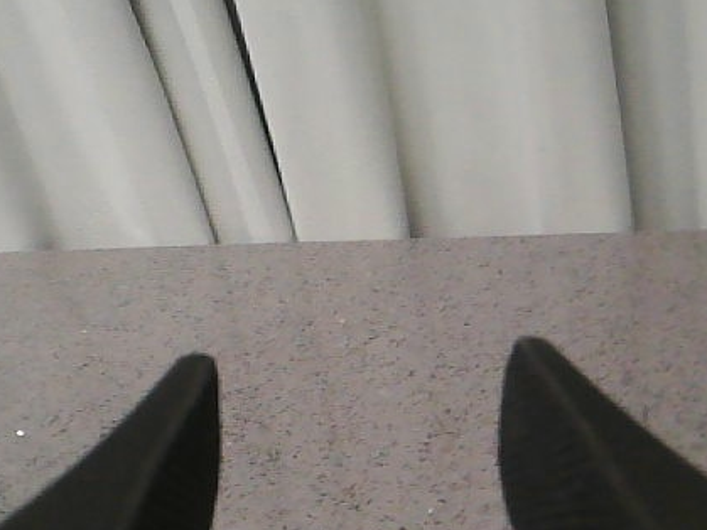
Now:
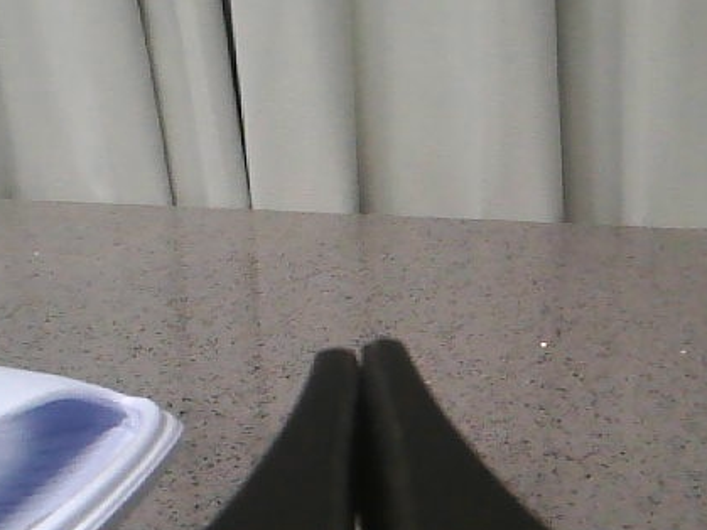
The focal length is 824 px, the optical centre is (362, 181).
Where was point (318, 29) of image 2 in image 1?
[340, 52]
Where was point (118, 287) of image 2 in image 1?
hidden
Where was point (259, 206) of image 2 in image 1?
[304, 238]
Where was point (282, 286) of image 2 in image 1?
[340, 359]
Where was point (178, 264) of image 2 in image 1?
[228, 334]
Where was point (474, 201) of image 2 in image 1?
[534, 214]
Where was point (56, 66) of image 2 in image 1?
[70, 113]
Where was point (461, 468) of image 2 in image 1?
on the gripper
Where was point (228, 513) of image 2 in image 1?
on the gripper
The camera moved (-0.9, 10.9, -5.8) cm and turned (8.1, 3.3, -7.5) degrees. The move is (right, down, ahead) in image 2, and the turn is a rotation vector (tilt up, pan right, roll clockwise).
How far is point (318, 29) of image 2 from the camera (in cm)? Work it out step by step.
In image 1: (340, 52)
Lens distortion: small
Without the rotation = (340, 52) rotated by (-8.1, -3.3, 7.5) degrees = (302, 164)
Disparity in y = 164 − 29 = 135 px
Pixels from centre = 164 − 181 = -17 px
Depth = (focal length × move down − pixels from centre × move ahead) / disparity = (824 × 10.9 − (-17) × (-5.8)) / 135 = (8981.6 − 98.6) / 135 = 8883 / 135 = 65.8 cm
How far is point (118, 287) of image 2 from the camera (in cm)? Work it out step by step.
In image 1: hidden, so can't triangulate
Depth ≈ 56.6 cm
